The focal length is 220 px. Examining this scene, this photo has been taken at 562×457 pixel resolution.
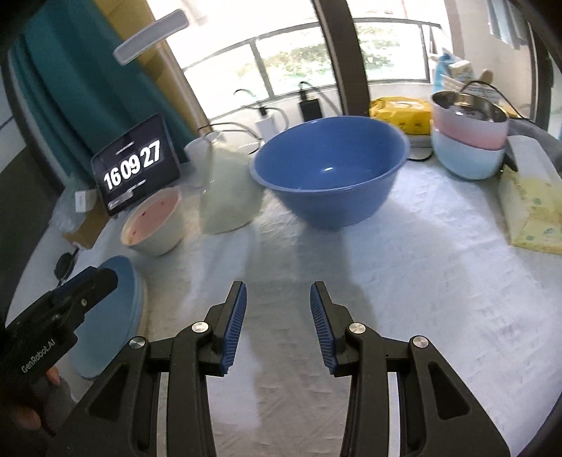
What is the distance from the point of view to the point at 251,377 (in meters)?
0.152

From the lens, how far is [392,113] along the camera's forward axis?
276 mm

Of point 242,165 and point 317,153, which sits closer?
point 242,165

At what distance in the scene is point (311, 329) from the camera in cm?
17.1

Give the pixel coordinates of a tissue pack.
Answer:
[534,211]

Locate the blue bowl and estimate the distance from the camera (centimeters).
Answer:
(330,175), 28.1 centimeters

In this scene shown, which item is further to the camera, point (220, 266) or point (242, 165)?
point (220, 266)

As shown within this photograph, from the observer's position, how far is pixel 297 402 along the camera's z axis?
0.128 metres

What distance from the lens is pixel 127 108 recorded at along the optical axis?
1.210 ft

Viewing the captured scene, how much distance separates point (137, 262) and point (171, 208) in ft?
0.363

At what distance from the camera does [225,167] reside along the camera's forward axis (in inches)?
8.45

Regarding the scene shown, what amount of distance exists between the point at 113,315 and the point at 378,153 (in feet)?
1.408

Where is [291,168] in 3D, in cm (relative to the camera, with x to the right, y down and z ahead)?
(1.7, -7.9, 26.9)

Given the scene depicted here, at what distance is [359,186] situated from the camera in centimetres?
15.1

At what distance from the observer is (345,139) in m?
0.258

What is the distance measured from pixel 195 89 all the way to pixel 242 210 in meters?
2.021

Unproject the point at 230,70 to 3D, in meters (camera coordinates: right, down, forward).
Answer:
(-0.417, -1.387, 1.486)

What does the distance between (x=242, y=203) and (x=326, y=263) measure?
0.361 ft

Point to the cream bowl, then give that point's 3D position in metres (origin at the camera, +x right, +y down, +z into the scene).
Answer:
(159, 227), at (-0.152, -0.003, 0.250)

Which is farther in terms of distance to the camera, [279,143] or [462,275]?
[279,143]
